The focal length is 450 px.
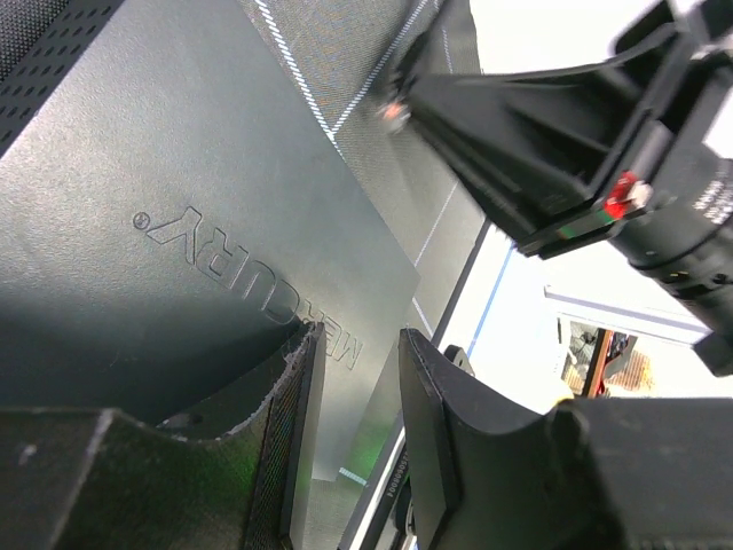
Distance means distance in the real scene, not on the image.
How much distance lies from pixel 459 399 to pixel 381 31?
16.2cm

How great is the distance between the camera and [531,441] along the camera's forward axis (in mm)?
42

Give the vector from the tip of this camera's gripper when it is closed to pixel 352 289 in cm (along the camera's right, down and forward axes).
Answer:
(-0.2, -1.4, 1.5)

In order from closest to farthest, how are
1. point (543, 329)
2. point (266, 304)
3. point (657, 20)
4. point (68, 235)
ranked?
point (68, 235), point (266, 304), point (657, 20), point (543, 329)

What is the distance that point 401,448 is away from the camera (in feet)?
0.992

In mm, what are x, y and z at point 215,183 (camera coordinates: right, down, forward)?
(-36, -22, 107)

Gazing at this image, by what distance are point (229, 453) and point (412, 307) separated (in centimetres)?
22.6

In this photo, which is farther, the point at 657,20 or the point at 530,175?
the point at 657,20

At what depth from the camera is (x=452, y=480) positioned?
63 millimetres

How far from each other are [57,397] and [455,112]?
0.158 m

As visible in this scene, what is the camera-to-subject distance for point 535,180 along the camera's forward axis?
6.88 inches

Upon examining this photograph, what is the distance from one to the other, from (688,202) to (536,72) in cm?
8.1

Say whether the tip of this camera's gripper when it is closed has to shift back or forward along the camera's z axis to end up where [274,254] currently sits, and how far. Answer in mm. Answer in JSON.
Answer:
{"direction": "back", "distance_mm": 22}

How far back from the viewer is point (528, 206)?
0.196 meters

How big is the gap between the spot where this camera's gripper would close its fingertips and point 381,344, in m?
0.047

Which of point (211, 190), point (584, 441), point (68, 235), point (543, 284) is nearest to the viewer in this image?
point (584, 441)

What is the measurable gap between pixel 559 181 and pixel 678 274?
80 millimetres

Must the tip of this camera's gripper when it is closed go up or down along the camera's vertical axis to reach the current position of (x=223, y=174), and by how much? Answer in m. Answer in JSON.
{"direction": "up", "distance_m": 0.043}

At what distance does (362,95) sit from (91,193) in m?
0.128

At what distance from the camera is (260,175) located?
11.9 centimetres

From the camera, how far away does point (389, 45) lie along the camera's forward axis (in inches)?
7.61

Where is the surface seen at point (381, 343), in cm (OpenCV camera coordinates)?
(0.6, 2.8, 19.4)

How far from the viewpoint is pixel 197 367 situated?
0.367 feet

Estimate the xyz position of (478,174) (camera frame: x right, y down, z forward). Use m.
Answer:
(0.048, -0.045, 0.195)

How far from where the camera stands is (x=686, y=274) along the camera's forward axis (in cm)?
19.5

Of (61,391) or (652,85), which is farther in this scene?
(652,85)

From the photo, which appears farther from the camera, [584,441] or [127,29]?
[127,29]
